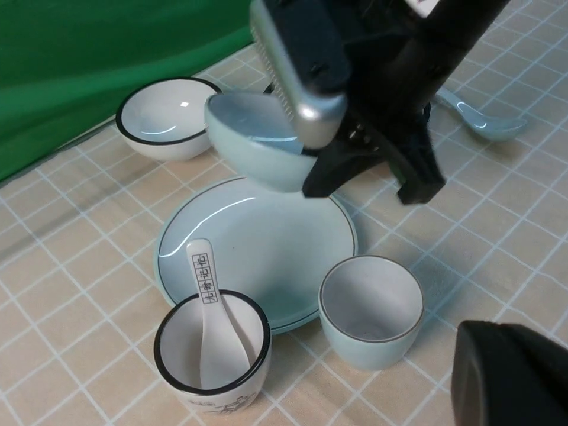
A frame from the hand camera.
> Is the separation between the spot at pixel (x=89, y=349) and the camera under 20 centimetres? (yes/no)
No
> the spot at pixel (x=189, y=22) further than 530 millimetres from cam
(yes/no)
Yes
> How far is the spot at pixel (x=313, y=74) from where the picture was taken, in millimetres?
About 235 millimetres
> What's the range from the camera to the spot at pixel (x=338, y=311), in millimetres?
About 407 millimetres
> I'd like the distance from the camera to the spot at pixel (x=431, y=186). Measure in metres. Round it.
About 0.29 metres
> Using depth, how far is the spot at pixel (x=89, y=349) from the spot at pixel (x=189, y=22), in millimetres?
About 417 millimetres
